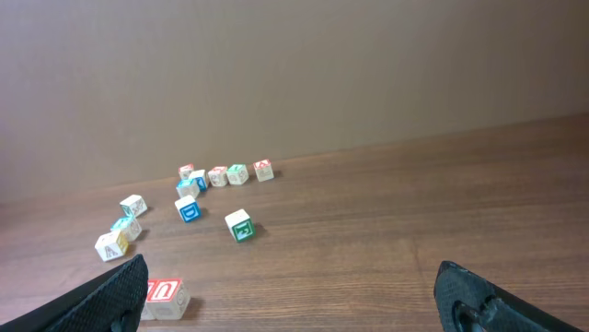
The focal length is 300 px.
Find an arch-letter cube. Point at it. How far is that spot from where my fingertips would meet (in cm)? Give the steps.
Where the fingertips would meet: at (290, 274), depth ≈ 9.5 cm
Arch-letter cube: at (111, 244), depth ≈ 43.7 cm
Ahead = object depth - fingertip depth = 43.7 - 9.5 = 34.2 cm
Right of the fingertips ≈ -26.5 cm
Down from the fingertips ≈ 8.3 cm
Distance = √(ahead² + right² + down²) = √(34.2² + (-26.5)² + 8.3²) = 44.1 cm
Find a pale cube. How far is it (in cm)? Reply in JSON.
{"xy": [133, 207], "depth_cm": 54.9}
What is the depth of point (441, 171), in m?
0.48
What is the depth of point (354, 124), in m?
0.60
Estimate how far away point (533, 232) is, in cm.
32.6
